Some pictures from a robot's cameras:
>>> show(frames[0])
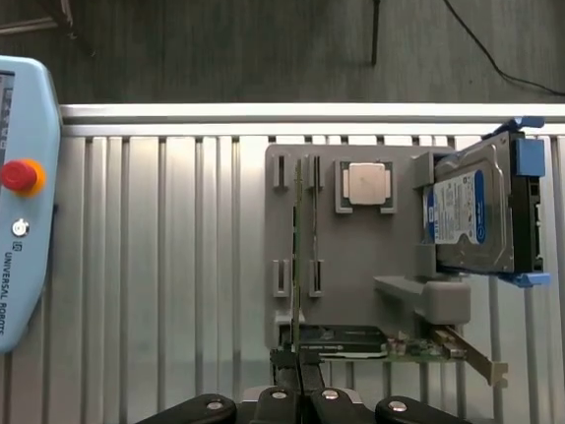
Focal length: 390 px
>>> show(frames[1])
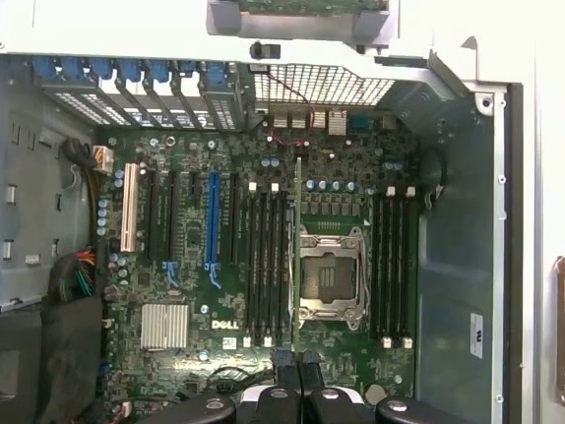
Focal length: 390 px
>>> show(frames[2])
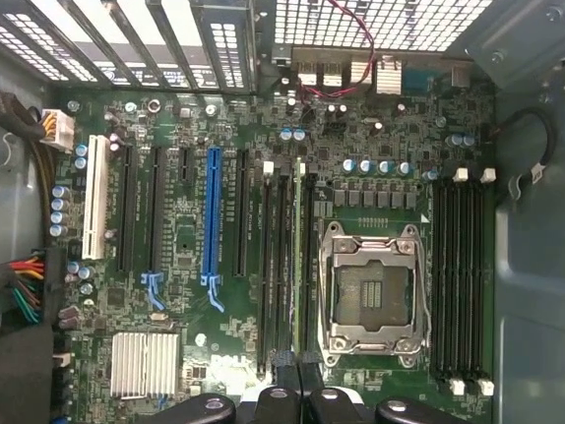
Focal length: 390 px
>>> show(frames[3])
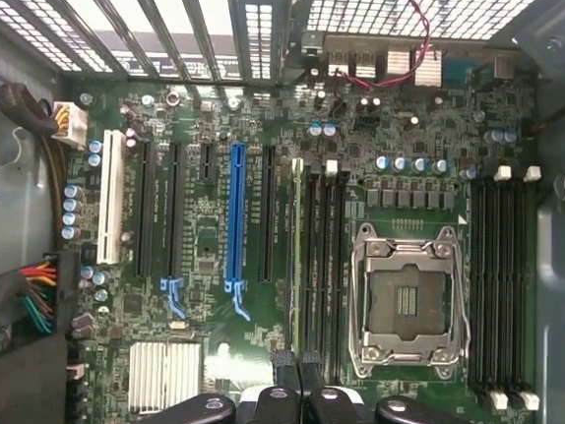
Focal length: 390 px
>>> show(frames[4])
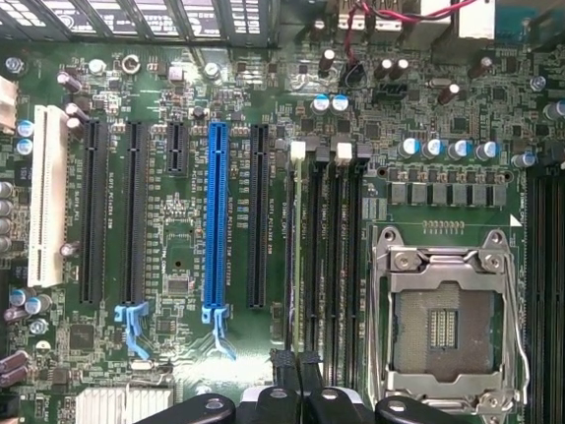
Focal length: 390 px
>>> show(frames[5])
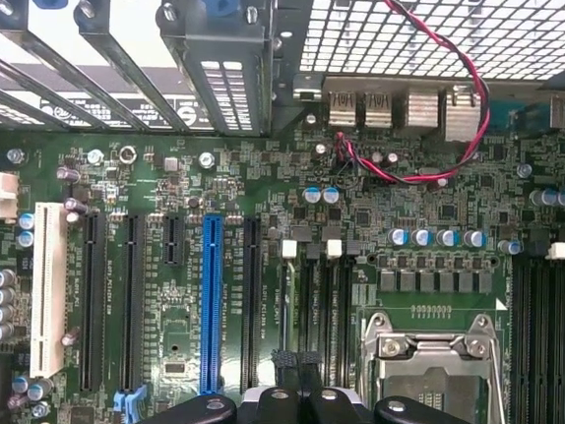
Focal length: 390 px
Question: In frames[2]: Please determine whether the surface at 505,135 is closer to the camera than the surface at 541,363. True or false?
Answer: false

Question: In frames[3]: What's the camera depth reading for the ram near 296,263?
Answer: The ram near 296,263 sits about 258 mm away.

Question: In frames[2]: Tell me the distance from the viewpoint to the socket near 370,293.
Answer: It's 277 mm away.

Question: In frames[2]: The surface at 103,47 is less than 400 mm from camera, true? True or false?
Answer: true

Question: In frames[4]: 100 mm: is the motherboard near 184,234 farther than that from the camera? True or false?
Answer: true

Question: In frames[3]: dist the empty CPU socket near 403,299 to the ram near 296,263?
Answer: Around 75 mm, point to point.

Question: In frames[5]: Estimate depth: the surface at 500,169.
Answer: I'd say 211 mm.

